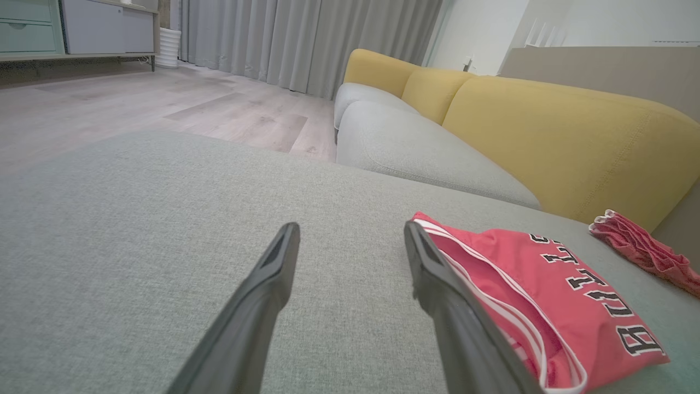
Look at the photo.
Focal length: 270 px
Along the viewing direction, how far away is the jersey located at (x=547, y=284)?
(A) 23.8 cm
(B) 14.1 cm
(A) 23.8 cm
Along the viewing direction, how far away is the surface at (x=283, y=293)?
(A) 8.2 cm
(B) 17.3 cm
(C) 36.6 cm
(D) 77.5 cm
(A) 8.2 cm
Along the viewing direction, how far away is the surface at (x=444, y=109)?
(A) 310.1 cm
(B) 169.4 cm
(B) 169.4 cm
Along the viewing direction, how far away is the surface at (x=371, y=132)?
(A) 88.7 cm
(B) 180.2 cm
(A) 88.7 cm
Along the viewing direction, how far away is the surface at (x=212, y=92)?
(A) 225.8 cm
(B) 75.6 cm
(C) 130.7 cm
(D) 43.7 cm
(A) 225.8 cm
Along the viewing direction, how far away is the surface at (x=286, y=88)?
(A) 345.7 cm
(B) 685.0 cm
(A) 345.7 cm
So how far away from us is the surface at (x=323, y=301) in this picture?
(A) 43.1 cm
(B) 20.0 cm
(B) 20.0 cm
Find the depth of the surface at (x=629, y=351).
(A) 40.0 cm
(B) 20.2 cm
(B) 20.2 cm
